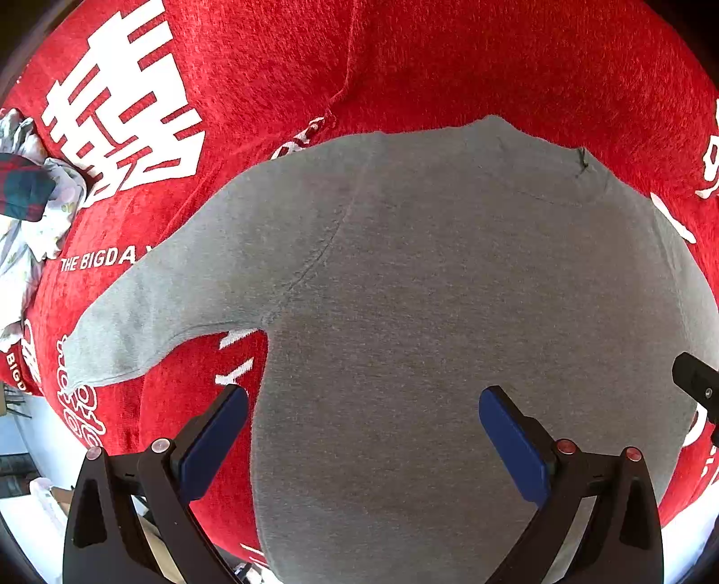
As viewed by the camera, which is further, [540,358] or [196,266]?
[196,266]

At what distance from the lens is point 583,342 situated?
0.466 ft

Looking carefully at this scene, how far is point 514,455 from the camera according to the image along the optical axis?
0.234 ft

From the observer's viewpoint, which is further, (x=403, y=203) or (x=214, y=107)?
(x=214, y=107)

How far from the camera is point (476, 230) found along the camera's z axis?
17.1 cm

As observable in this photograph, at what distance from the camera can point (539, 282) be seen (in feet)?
0.511

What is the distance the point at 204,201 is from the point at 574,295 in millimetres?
349

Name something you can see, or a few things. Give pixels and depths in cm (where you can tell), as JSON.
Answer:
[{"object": "red cloth", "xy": [450, 63]}, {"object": "small grey long-sleeved sweater", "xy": [427, 292], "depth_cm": 16.4}]

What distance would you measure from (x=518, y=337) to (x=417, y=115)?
0.211 m

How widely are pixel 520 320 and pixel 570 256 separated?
7.1cm

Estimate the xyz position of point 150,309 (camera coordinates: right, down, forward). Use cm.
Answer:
(-19.9, 0.3, 20.9)

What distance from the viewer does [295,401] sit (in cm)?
16.2

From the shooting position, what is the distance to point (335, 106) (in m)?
0.220

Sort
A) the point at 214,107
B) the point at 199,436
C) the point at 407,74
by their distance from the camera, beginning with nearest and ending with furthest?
1. the point at 199,436
2. the point at 407,74
3. the point at 214,107

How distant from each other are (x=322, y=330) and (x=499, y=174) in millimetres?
179

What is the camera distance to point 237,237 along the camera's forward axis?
0.195m

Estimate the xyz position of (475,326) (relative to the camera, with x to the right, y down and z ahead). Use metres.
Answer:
(0.068, 0.012, 0.155)

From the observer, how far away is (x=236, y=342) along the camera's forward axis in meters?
0.189
